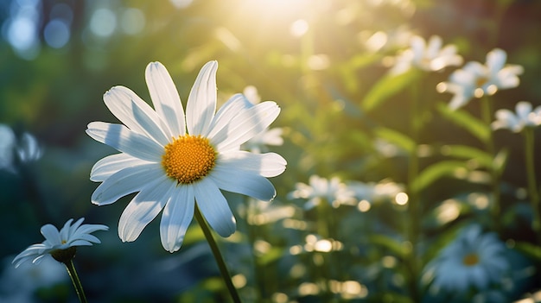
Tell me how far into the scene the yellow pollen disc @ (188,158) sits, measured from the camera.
24.5 cm

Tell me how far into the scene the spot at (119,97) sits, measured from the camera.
24.6 cm

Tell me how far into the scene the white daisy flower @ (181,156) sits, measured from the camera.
24.5 cm

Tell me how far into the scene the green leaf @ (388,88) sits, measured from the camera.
42.2 cm

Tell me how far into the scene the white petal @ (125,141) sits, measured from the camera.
24.3 cm

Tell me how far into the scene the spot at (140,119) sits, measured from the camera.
24.8 cm

